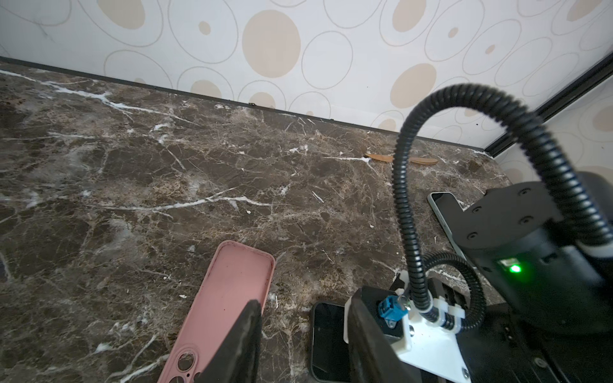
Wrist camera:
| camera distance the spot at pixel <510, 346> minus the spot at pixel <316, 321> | -11.5 cm |
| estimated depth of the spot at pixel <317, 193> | 36.7 cm |
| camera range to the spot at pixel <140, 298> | 22.0 cm |
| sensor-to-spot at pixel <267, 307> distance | 25.3 cm |
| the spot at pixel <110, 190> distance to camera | 26.5 cm |
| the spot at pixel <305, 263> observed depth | 29.6 cm |
